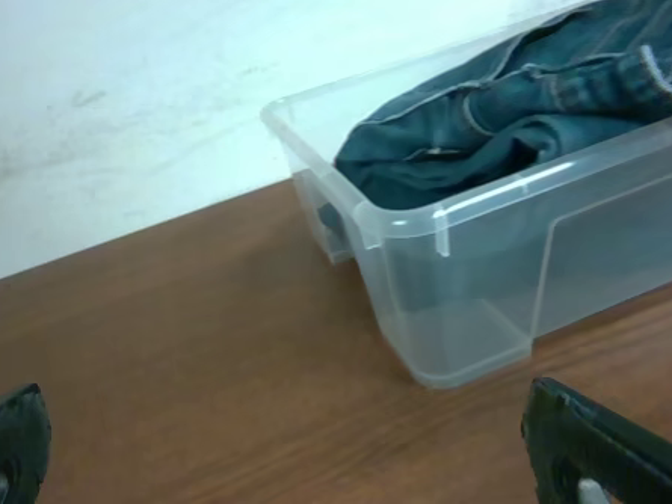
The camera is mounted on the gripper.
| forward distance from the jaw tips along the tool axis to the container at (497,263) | 15.4 centimeters |
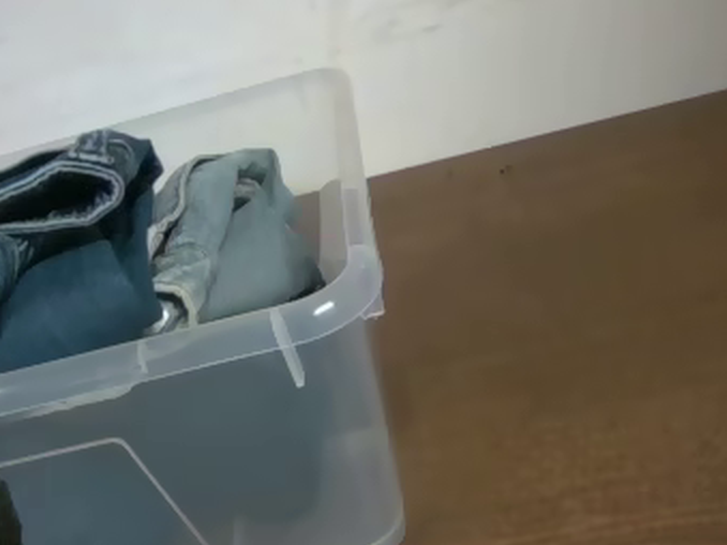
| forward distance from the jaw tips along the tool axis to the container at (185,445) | 12.1 centimeters |
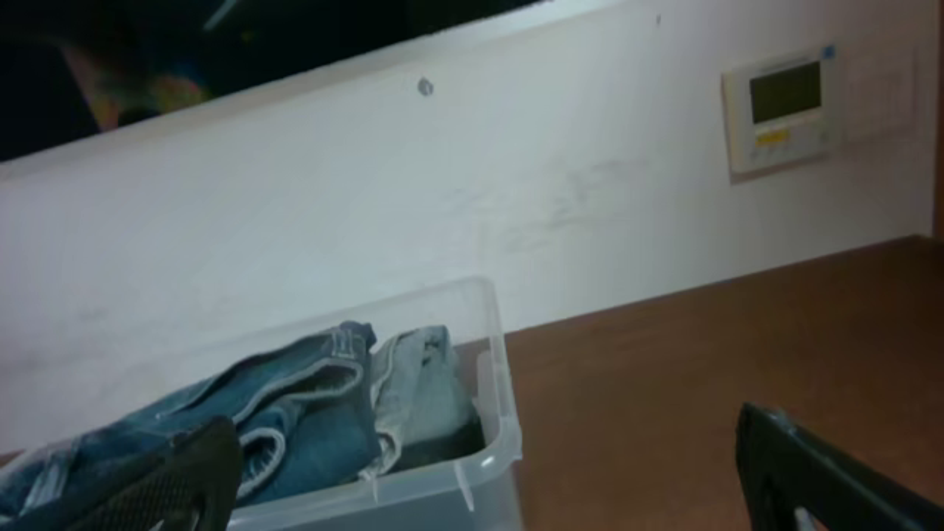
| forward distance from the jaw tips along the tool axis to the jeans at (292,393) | 16.1 centimeters |
